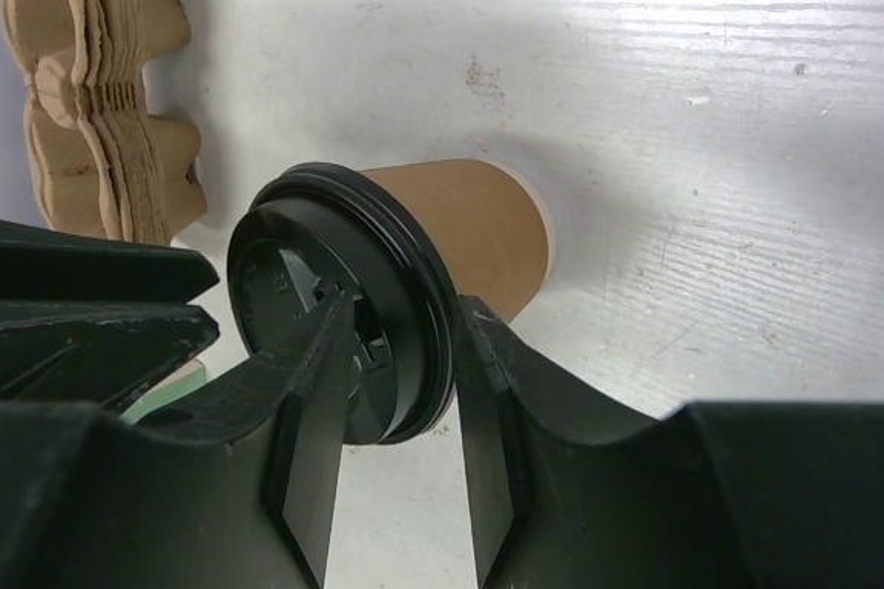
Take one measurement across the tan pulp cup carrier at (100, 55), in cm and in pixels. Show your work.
True size ≈ 9.0 cm
Edge pixels: (17, 63), (176, 48)
Apparent size = √((176 − 17)² + (63 − 48)²) = 160 px
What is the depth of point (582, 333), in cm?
23.7
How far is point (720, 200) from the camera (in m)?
0.192
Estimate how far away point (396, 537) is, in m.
0.355
